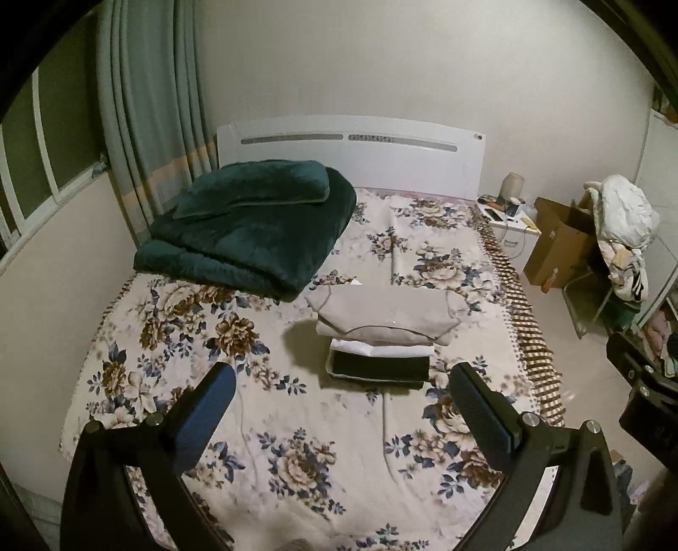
Question: distance from camera to the beige garment at 381,309?
Answer: The depth is 55.6 centimetres.

Question: Is it the headboard at 352,157 or the bed at 126,382 that's closer to the camera?
Answer: The bed is closer.

Question: what is distance of the dark green blanket at 254,229 to the camera
Answer: 84.3 centimetres or so.

Question: From this vantage point, how far off is the spot at 415,90?
Answer: Approximately 112.4 centimetres.

